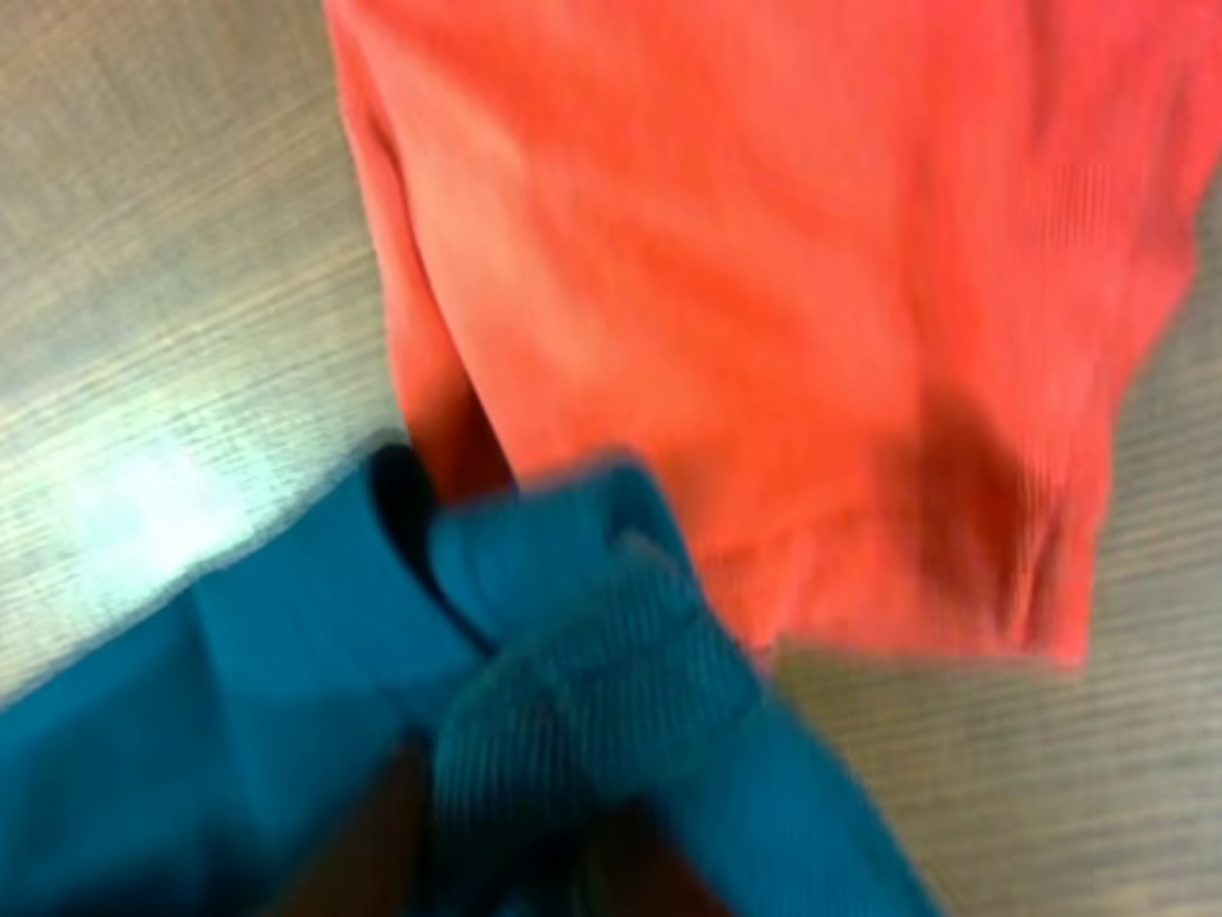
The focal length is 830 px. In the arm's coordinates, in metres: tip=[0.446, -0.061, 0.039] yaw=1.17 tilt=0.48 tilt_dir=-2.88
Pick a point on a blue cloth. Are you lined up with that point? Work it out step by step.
Blue cloth: pixel (203, 805)
Going straight down, the gripper lands at: (510, 764)
Offset right in the picture: about -0.079 m
Offset up in the picture: about -0.038 m
Picture right, in the arm's axes = (cos(yaw), sin(yaw)) = (cos(1.17), sin(1.17)) = (0.390, 0.921)
Picture up, in the arm's axes = (-sin(yaw), cos(yaw)) = (-0.921, 0.390)
Move = offset right * picture right + offset up * picture up = -0.079 * (0.390, 0.921) + (-0.038) * (-0.921, 0.390) = (0.004, -0.088) m
Target = tip + move = (0.446, -0.061) + (0.004, -0.088) = (0.450, -0.149) m
Length of the move = sqrt(0.004^2 + (-0.088)^2) = 0.088 m
Lined up (within 0.02 m)? 0.088 >= 0.02, so no
